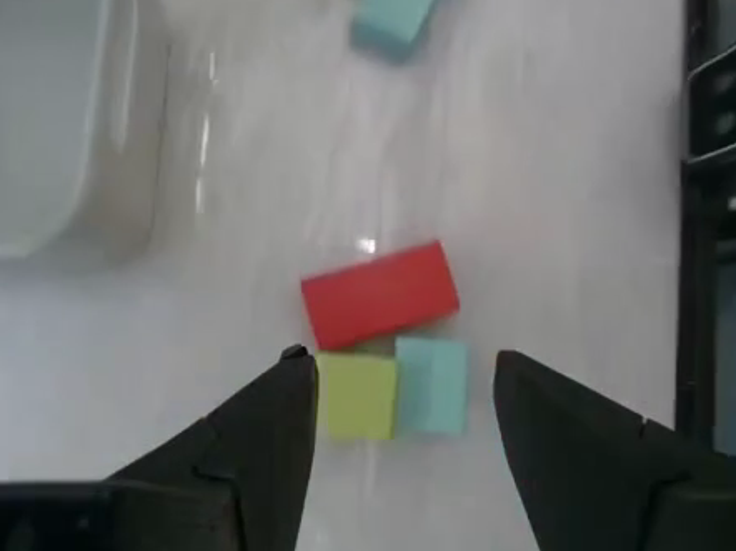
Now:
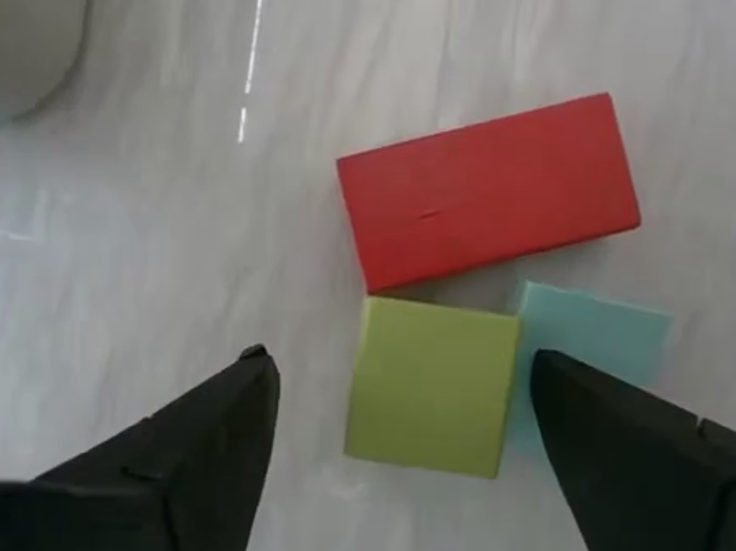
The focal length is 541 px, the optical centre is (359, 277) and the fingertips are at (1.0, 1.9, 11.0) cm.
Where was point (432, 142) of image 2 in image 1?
[349, 269]
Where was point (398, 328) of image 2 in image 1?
[335, 368]
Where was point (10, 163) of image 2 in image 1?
[116, 286]
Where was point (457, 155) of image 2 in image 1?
[363, 276]
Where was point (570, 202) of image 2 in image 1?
[421, 298]
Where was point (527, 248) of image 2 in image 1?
[401, 323]
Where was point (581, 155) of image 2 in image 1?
[426, 274]
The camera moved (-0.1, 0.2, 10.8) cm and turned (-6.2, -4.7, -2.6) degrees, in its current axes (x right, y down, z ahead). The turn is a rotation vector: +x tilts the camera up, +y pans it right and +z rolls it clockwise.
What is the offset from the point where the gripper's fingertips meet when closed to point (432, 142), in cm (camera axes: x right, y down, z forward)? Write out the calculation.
Same point in image 1: (349, 269)
Lens distortion: small
Corrected for the turn = (349, 269) rotated by (6.2, 4.7, 2.6) degrees = (395, 211)
Parallax in y = 211 - 142 = 69 px
Pixels from centre = 211 - 277 = -66 px
Depth = (focal length · move down - pixels from centre · move ahead) / parallax = (541 · 0.2 - (-66) · 10.8) / 69 = (108.2 - (-712.8)) / 69 = 821 / 69 = 11.9 cm
Right of the camera = (x - centre x) · depth / focal length = (432 - 359) · 11.9 / 541 = 1.6 cm
Down from the camera = (y - centre y) · depth / focal length = (142 - 277) · 11.9 / 541 = -3.0 cm
From the fingertips = (right, down, depth) - fingertips = (1.6, -3.0, 11.9) - (1.0, 1.9, 11.0) = (0.6, -4.9, 0.9) cm
Would the fingertips close on that exact spot? no
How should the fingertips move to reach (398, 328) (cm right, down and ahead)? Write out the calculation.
Same point in image 1: (335, 368)
Lens distortion: small, but the point shifts too little to triangulate reliably
Depth by eye ≈ 10.1 cm
Right of the camera = (x - centre x) · depth / focal length = (398 - 359) · 10.1 / 541 = 0.7 cm
Down from the camera = (y - centre y) · depth / focal length = (328 - 277) · 10.1 / 541 = 1.0 cm
From the fingertips = (right, down, depth) - fingertips = (0.7, 1.0, 10.1) - (1.0, 1.9, 11.0) = (-0.3, -0.9, -0.9) cm
Would the fingertips close on that exact spot? maybe
